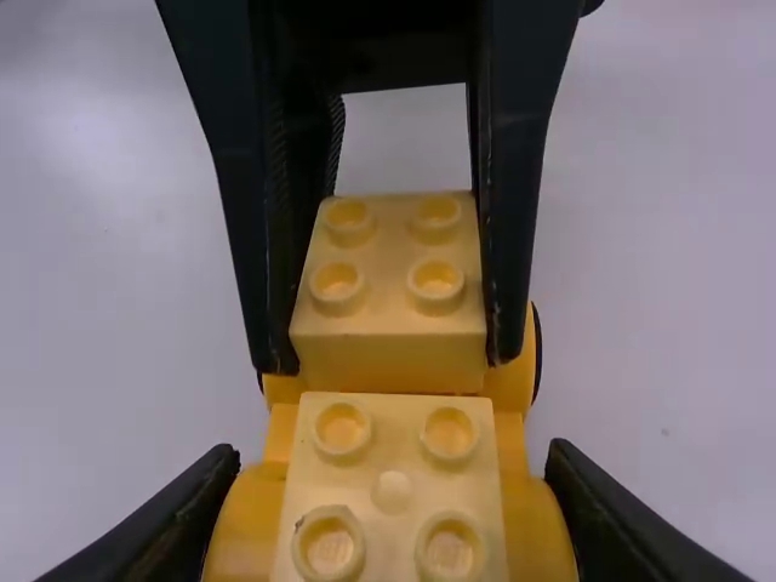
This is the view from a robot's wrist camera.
Query: What is the current distance between the fingertips and the yellow block near (391, 352), in millimeters?
Result: 33 mm.
